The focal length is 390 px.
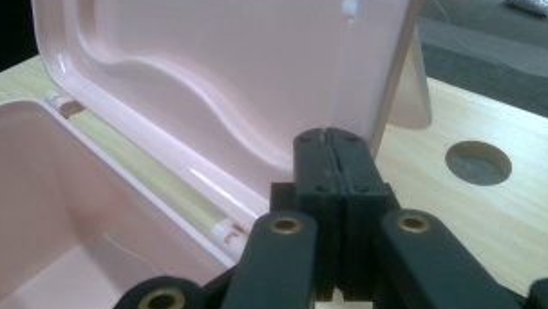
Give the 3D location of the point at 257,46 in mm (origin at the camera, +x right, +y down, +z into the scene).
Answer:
(-7, -46, 166)

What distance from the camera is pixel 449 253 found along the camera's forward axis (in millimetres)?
62

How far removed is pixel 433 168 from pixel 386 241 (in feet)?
0.884

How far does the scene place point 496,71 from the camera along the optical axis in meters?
1.373

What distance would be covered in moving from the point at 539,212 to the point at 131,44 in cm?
29.2

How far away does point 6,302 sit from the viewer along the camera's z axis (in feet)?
0.935

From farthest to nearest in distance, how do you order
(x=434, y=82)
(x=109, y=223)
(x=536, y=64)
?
(x=536, y=64), (x=434, y=82), (x=109, y=223)

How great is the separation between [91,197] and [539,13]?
190.8 cm

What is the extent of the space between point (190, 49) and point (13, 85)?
16.47 inches

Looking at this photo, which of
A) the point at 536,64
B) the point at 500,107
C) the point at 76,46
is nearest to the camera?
the point at 76,46

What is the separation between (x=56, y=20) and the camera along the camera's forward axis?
0.238 metres

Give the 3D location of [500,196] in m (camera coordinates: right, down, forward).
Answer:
(0.168, 0.031, 0.287)

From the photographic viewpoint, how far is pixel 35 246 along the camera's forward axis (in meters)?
0.286

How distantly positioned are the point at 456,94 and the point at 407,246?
1.159 ft

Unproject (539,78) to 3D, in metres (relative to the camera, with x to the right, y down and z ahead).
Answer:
(0.927, -0.265, 1.316)

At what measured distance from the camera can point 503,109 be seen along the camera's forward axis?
1.144 feet

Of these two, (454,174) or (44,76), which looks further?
(44,76)

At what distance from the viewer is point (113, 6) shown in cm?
22.0

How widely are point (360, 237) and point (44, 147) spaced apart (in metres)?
0.241

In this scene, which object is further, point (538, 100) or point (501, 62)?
point (501, 62)

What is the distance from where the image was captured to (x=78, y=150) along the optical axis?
23.3 cm

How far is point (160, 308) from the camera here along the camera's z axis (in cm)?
5.9

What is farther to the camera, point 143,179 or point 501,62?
point 501,62
